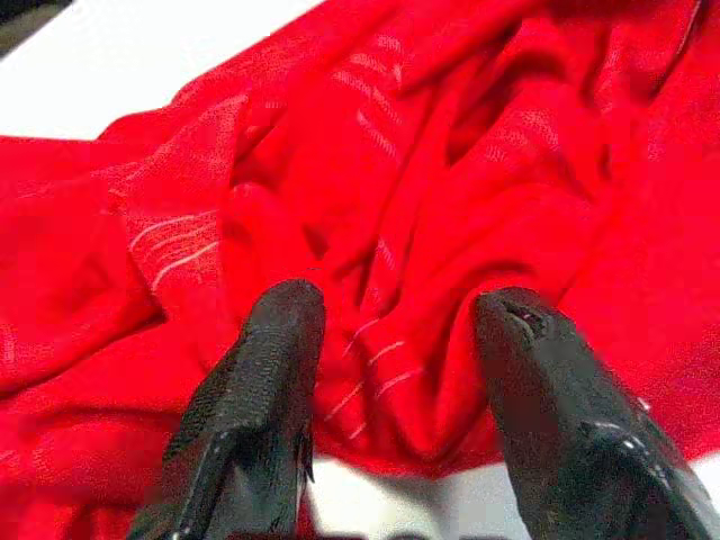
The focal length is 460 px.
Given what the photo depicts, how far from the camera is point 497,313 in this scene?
8.3cm

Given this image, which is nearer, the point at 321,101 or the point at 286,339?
the point at 286,339

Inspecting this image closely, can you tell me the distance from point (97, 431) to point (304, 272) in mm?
61

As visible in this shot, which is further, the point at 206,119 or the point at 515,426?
the point at 206,119

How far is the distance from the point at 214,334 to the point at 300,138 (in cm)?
6.4

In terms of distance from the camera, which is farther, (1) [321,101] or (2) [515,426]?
(1) [321,101]

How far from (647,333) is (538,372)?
45mm

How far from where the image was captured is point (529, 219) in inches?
4.18

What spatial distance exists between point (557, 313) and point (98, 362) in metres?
0.11

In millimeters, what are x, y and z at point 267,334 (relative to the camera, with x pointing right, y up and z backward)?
(-15, -10, -73)

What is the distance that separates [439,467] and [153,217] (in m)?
0.09

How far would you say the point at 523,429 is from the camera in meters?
0.07

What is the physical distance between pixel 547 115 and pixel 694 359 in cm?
6.8

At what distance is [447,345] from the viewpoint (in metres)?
0.10

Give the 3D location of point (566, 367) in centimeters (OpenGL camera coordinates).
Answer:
(3.1, -1.4, -6.8)

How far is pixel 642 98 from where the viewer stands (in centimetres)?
13.1

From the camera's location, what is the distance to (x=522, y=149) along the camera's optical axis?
115 mm

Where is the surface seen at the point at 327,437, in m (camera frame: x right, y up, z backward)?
(-0.008, -0.038, -0.107)

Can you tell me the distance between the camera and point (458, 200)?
0.380ft

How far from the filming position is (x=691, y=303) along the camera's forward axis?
9.7 cm

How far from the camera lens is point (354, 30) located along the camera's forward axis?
153 mm
